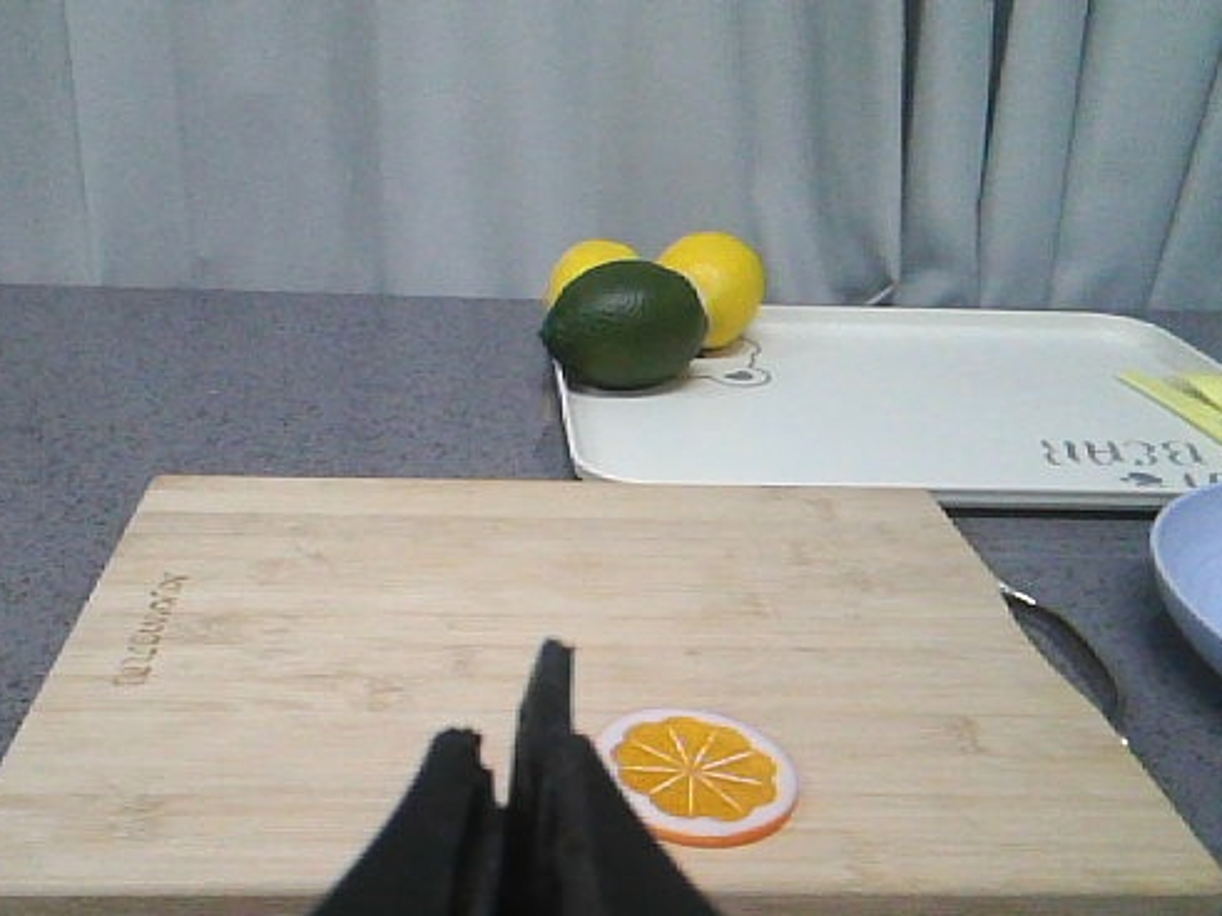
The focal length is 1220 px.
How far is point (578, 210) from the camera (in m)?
0.80
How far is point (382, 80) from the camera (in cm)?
75.4
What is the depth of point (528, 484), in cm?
51.7
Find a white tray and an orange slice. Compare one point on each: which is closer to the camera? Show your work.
White tray: at (984, 409), depth ~ 65.6 cm
Orange slice: at (703, 777), depth ~ 34.3 cm
Comparison: 34.3 < 65.6
Answer: orange slice
